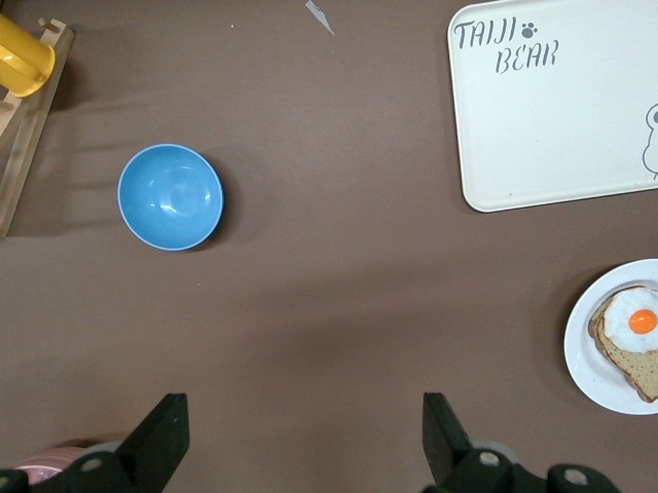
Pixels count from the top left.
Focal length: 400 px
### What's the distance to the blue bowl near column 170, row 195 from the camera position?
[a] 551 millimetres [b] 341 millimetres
[a] 551 millimetres

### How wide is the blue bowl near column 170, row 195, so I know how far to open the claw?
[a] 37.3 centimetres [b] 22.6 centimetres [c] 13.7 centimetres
[c] 13.7 centimetres

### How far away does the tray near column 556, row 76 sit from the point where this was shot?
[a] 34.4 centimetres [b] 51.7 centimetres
[b] 51.7 centimetres

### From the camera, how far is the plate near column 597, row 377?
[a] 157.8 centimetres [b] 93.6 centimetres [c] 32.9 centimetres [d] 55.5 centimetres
[d] 55.5 centimetres

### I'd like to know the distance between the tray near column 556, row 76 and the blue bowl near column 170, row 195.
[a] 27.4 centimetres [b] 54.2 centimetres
[b] 54.2 centimetres

